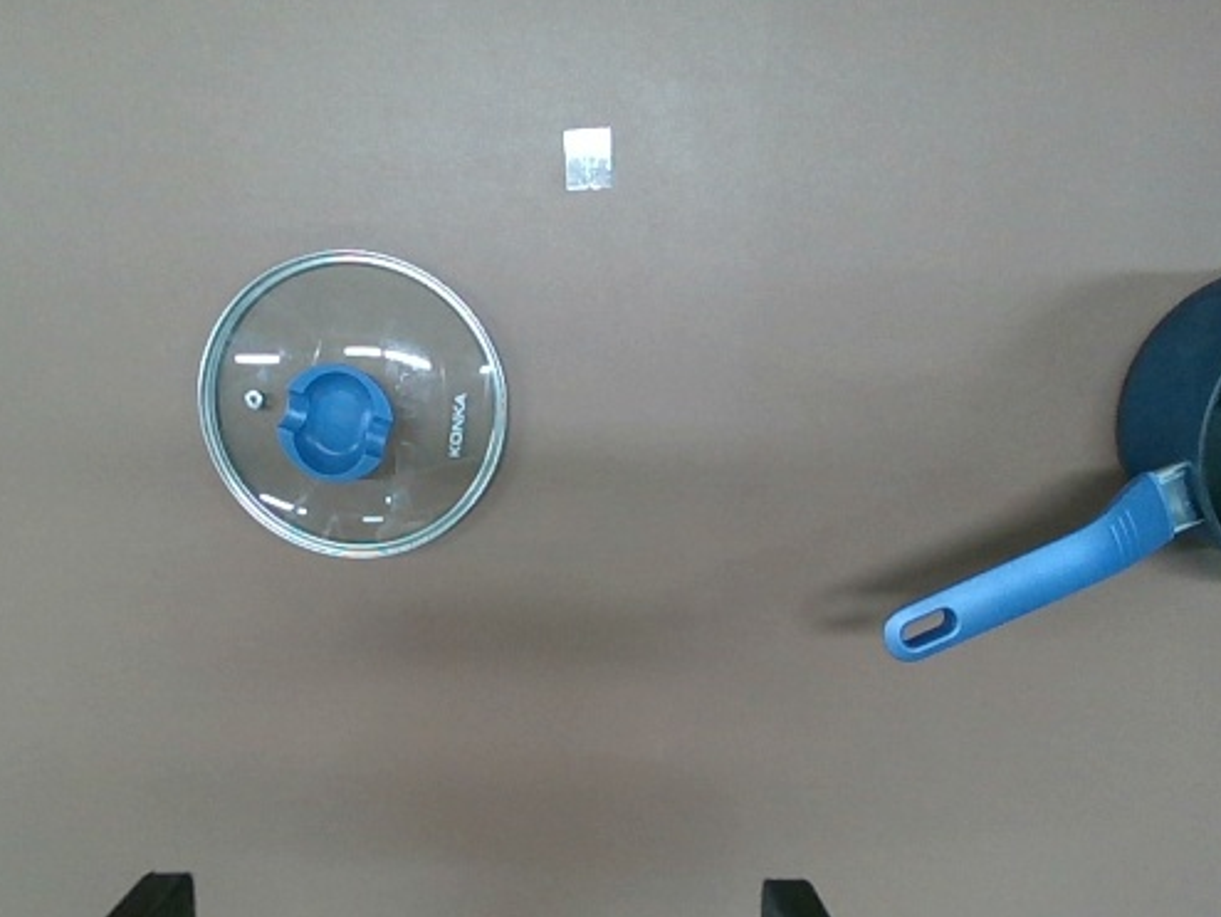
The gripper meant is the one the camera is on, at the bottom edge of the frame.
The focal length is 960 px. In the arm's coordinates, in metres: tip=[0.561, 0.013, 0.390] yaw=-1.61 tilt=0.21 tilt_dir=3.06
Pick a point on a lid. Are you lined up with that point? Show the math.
Lid: at (352, 394)
Spot straight below the gripper: (531, 440)
Offset right in the picture ≈ -0.089 m
Offset up in the picture ≈ 0.036 m
Picture right, in the arm's axes = (cos(yaw), sin(yaw)) = (cos(-1.61), sin(-1.61)) = (-0.039, -0.999)
Picture up, in the arm's axes = (-sin(yaw), cos(yaw)) = (0.999, -0.039)
Move = offset right * picture right + offset up * picture up = -0.089 * (-0.039, -0.999) + 0.036 * (0.999, -0.039) = (0.039, 0.088) m
New position = tip + move = (0.561, 0.013) + (0.039, 0.088) = (0.600, 0.101) m
Length of the move = sqrt(0.039^2 + 0.088^2) = 0.096 m
Lined up (within 0.02 m)? 0.096 >= 0.02, so no
